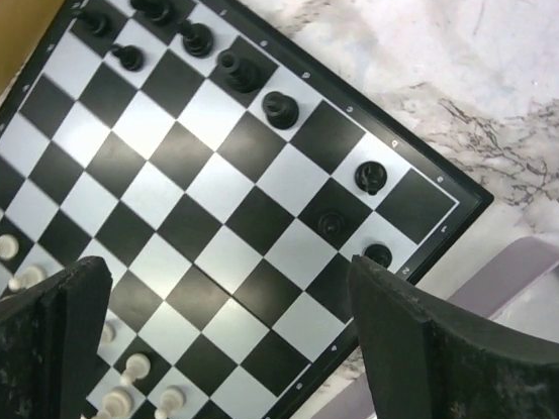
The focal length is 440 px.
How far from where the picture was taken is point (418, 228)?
0.26 metres

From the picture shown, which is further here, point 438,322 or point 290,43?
point 290,43

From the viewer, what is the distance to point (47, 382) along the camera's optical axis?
97mm

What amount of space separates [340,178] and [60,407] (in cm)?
19.0

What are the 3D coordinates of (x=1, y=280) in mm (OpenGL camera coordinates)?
(-198, -50, -294)

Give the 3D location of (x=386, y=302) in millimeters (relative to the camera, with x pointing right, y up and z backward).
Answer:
(26, -23, -110)

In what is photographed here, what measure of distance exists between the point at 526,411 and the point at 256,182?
0.706 ft

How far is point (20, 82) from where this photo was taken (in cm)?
27.9

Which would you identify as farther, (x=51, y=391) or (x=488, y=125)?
(x=488, y=125)

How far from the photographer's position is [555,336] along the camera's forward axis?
26.5 centimetres

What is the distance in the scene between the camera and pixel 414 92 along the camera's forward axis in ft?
0.87

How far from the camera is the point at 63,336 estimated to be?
0.346 feet

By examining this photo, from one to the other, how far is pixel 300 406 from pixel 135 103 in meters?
0.22

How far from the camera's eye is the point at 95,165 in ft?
0.91

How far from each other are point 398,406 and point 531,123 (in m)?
0.21

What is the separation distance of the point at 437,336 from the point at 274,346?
7.95 inches

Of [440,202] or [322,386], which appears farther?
[322,386]

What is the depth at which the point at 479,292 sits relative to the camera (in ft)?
0.82

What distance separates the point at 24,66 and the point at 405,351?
0.30 m

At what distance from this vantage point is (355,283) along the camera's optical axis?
0.472ft

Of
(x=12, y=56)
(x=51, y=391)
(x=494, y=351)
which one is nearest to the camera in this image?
(x=494, y=351)

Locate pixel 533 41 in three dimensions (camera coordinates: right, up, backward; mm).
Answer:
(140, 93, -255)

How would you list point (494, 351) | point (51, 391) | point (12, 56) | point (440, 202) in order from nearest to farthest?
point (494, 351), point (51, 391), point (440, 202), point (12, 56)
